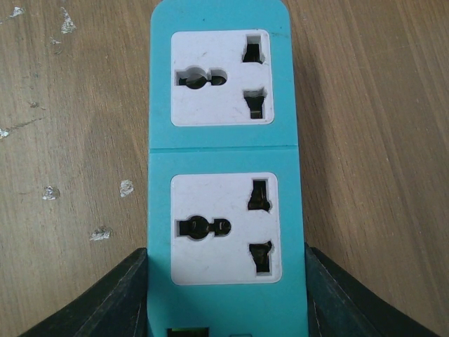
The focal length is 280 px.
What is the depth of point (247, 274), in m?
0.083
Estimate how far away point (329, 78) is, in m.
0.126
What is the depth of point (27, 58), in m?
0.122
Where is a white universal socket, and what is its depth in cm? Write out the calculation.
Position in the image: (206, 54)
Opposite edges: (171, 79), (272, 76)
Span in the image = √((272 − 171)² + (79 − 76)²) = 101 px
True span ≈ 3.4 cm
Depth = focal length × true span / span in the image = 280 × 3.4 / 101 = 9.4 cm
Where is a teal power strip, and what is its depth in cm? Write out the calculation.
Position in the image: (226, 236)
Opposite edges: (149, 168), (299, 168)
Span in the image = 299 − 149 = 150 px
True span ≈ 4.8 cm
Depth = focal length × true span / span in the image = 280 × 4.8 / 150 = 9.0 cm
